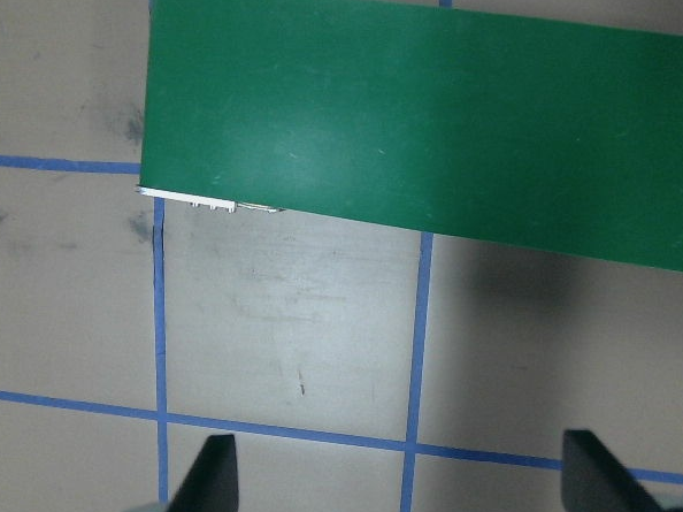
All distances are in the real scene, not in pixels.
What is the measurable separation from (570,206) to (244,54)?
25.2cm

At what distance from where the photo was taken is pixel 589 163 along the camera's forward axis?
0.354 metres

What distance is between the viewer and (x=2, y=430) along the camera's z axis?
1.838 feet

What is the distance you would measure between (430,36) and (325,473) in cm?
39.2

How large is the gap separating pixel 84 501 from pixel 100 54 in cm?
44.3

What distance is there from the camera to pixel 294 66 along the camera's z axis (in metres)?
0.375

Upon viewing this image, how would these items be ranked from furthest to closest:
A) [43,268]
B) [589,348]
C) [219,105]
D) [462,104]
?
1. [43,268]
2. [589,348]
3. [219,105]
4. [462,104]

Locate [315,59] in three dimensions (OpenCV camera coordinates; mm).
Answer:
(-18, -138, 372)

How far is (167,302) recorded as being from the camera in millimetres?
502

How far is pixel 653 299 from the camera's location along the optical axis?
0.429 metres

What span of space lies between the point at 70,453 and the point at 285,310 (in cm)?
28.1

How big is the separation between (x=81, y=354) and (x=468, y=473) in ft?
1.268

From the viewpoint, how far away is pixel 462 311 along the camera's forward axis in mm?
457

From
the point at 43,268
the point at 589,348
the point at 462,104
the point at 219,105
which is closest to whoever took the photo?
the point at 462,104

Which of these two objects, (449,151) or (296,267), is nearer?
(449,151)

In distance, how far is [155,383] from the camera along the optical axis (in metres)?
0.520

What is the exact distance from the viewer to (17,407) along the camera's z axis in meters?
0.552

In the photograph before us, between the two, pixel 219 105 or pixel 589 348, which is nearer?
pixel 219 105

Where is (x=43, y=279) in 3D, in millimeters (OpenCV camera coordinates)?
(-288, 22, 520)

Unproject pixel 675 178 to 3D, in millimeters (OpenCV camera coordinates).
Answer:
(223, -51, 348)

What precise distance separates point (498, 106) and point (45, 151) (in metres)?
0.404

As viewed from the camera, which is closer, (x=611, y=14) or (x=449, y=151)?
(x=449, y=151)

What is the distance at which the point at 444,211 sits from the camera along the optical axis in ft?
1.219
